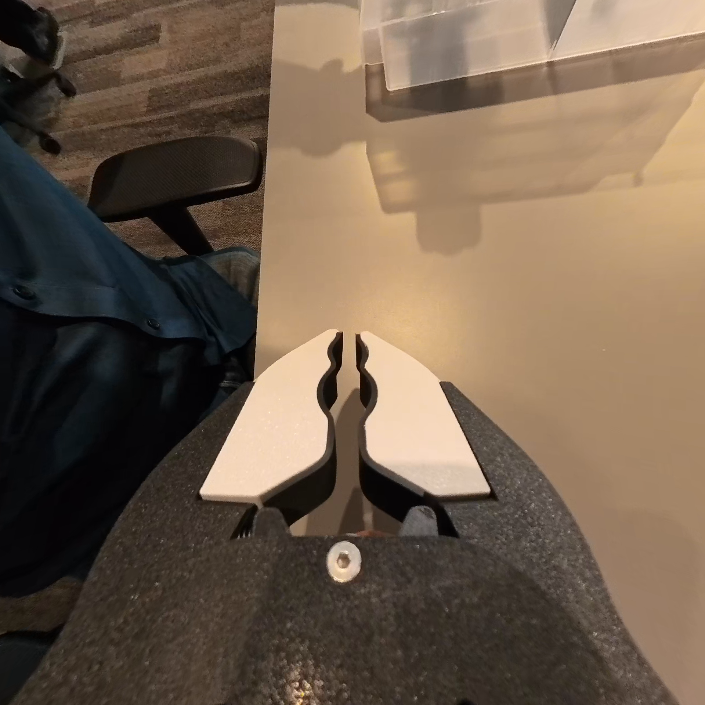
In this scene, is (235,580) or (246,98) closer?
(235,580)

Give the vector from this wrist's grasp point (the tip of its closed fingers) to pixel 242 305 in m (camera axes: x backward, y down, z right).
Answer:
(-0.280, -0.059, -0.156)

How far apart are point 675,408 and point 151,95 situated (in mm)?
2327

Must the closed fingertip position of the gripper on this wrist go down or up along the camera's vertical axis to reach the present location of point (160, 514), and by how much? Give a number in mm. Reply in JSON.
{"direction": "down", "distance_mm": 41}

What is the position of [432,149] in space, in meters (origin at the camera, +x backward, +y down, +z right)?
(-0.244, -0.168, 0.066)

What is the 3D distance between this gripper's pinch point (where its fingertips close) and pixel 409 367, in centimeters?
4.9

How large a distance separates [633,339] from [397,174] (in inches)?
8.15

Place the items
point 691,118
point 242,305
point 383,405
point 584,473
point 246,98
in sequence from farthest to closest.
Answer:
1. point 246,98
2. point 242,305
3. point 691,118
4. point 584,473
5. point 383,405

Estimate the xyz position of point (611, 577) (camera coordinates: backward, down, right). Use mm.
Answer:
(-165, 125, 145)

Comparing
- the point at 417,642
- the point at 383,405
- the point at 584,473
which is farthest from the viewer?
the point at 584,473

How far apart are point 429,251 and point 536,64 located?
0.186 metres

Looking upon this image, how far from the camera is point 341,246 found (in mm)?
240

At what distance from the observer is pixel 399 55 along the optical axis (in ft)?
0.775

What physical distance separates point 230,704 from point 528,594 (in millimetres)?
44

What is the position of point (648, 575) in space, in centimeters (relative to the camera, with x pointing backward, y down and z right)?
(-16.2, 12.2, 16.2)

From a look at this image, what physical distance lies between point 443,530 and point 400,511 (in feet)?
0.042

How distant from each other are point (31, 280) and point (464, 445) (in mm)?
338

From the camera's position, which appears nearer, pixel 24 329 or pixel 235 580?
pixel 235 580

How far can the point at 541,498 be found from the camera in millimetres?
63

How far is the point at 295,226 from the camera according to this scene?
9.89 inches

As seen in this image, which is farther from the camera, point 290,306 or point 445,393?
point 290,306

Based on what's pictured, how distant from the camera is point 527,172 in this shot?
0.226 metres

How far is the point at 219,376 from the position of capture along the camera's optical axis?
0.387 m

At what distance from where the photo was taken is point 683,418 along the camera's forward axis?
17.5cm

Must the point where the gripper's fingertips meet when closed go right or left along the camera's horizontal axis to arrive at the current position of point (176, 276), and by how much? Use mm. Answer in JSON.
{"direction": "left", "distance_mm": 256}

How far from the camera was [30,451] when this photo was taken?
0.775 ft

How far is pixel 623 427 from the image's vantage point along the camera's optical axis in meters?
0.179
